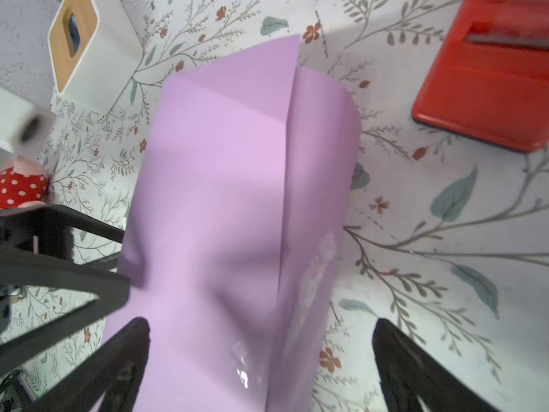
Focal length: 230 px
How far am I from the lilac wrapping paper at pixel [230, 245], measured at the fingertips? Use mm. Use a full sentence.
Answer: The gap between the jaw tips and the lilac wrapping paper at pixel [230, 245] is about 39 millimetres.
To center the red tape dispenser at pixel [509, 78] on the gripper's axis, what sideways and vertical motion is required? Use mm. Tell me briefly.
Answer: Shift 95 millimetres to the right and 88 millimetres up.
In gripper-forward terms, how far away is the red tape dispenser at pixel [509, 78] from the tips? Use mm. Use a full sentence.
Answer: Depth-wise, along the approach, the red tape dispenser at pixel [509, 78] lies in front of the fingers by 38 millimetres.
